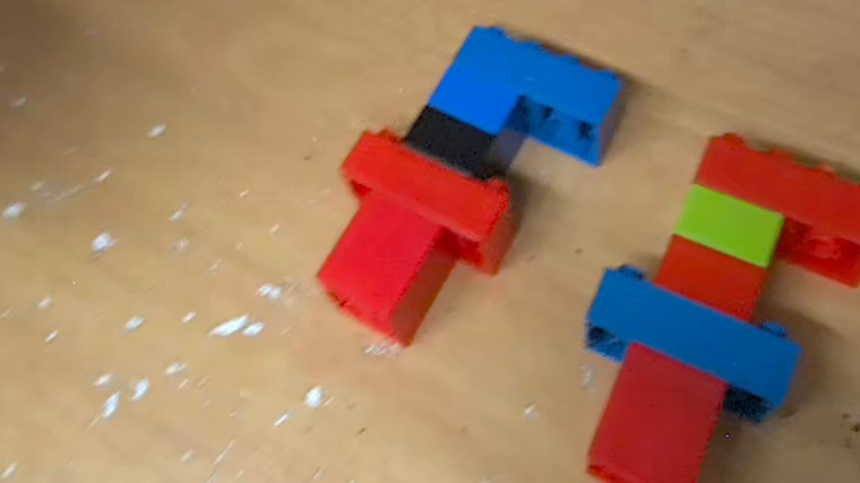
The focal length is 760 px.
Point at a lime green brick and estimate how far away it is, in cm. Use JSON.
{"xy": [724, 225], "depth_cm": 25.1}
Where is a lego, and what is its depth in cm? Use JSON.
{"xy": [695, 334], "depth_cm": 23.8}
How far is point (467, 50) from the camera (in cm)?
29.6
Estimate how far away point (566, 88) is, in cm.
28.4
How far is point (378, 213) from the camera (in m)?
0.274
